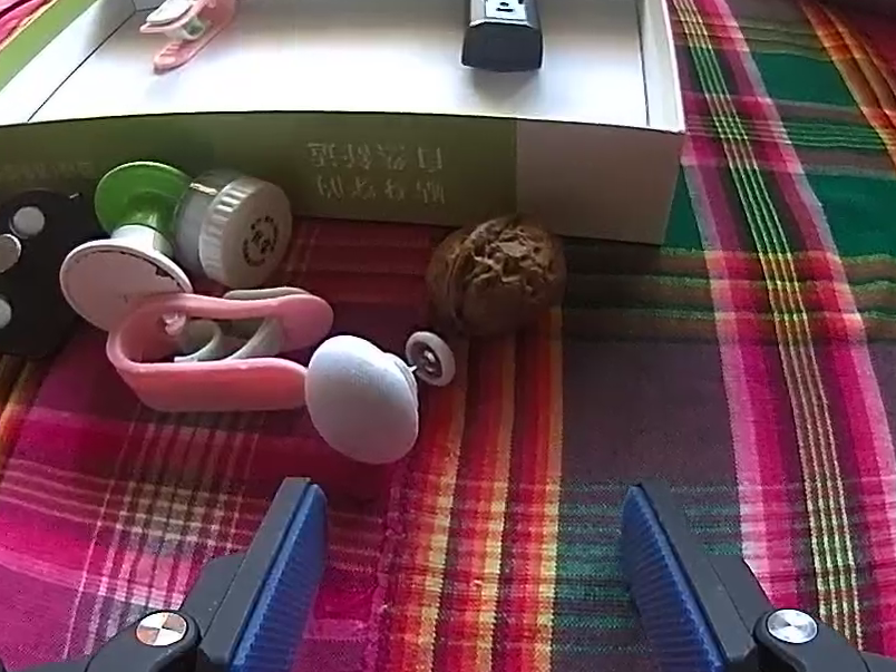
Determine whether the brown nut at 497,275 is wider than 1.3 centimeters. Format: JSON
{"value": true}
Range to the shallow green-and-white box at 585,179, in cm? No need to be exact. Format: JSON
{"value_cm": 15}
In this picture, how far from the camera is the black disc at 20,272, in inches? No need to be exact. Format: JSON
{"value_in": 6}
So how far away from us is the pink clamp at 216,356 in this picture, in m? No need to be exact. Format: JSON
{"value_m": 0.14}
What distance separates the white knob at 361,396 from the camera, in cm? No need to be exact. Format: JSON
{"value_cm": 12}
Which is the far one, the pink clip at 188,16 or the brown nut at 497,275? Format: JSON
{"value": "pink clip"}
